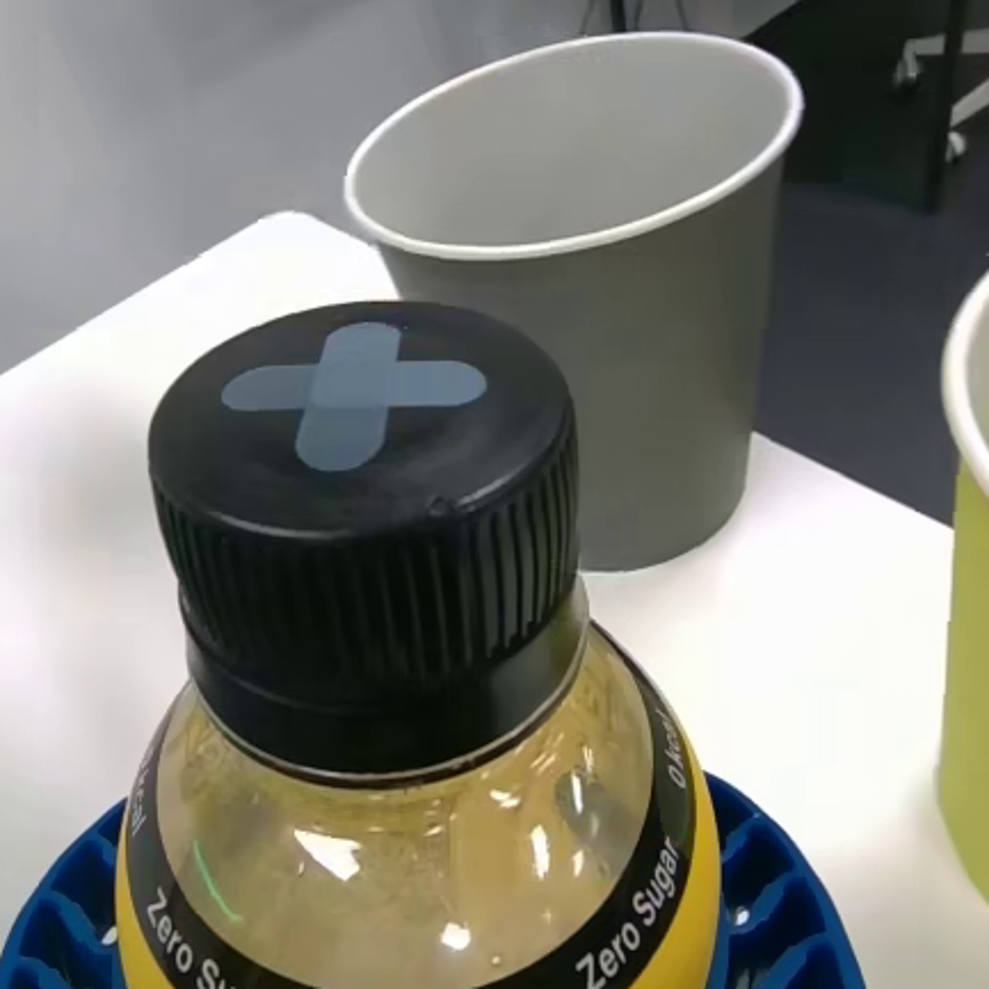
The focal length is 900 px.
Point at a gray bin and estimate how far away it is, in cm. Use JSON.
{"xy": [601, 270], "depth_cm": 35.1}
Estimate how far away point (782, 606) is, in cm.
47.4
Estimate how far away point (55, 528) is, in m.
0.676
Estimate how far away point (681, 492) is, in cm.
47.3
